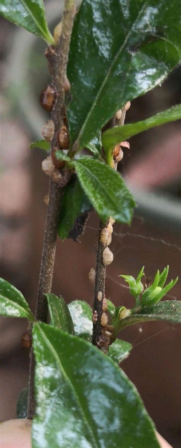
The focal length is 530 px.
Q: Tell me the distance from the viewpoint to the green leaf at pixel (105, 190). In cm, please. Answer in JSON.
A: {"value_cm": 6.2}
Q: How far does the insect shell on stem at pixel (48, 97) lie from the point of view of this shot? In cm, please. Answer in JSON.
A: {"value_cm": 6.9}
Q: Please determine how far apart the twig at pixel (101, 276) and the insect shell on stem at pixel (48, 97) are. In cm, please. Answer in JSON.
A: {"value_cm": 2.7}
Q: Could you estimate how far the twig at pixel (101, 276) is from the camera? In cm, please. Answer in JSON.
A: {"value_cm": 7.9}
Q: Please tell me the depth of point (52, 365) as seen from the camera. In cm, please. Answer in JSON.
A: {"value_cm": 6.8}
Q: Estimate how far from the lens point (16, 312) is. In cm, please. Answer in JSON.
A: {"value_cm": 7.5}
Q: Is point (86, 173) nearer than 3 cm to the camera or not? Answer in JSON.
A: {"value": false}
